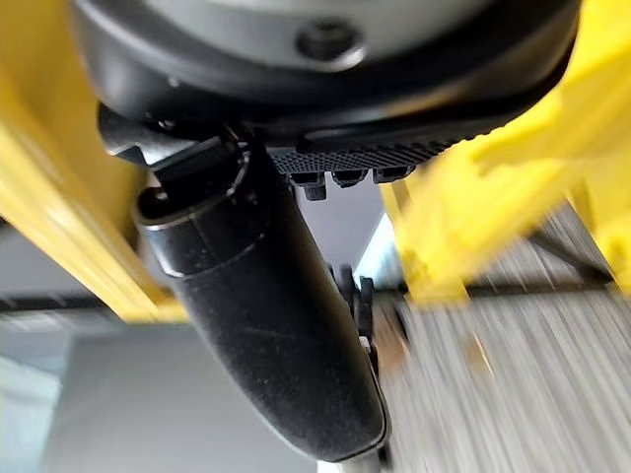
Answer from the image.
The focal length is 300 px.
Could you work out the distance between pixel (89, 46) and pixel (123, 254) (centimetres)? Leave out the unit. 26.2
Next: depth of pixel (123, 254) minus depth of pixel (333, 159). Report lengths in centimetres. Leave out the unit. 19.5
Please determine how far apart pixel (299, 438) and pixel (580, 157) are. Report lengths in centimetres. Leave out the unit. 24.4
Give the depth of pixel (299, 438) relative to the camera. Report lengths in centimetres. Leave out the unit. 7.6
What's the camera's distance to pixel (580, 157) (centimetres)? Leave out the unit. 19.8
